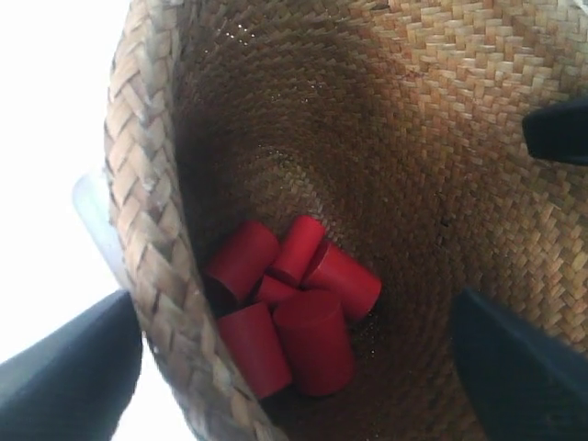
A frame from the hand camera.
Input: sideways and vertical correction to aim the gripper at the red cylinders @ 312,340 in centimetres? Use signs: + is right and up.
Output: (+0.9, -8.6)
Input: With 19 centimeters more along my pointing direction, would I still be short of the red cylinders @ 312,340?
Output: no
